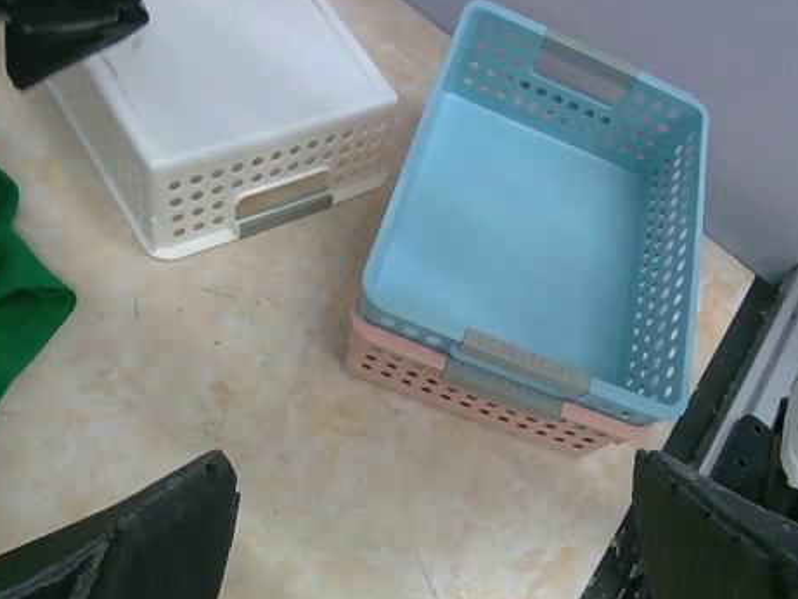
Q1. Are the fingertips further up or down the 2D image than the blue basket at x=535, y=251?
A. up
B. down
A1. B. down

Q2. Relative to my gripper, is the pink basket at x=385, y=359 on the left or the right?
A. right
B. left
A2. B. left

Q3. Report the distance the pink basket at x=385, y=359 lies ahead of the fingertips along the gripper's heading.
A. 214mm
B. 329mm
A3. A. 214mm

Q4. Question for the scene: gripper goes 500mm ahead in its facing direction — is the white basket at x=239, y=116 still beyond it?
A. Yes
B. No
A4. B. No

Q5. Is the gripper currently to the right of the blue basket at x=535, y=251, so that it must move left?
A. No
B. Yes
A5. A. No

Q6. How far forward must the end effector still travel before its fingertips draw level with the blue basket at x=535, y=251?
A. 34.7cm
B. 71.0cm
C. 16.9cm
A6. A. 34.7cm

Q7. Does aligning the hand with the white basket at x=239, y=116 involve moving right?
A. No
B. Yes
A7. A. No

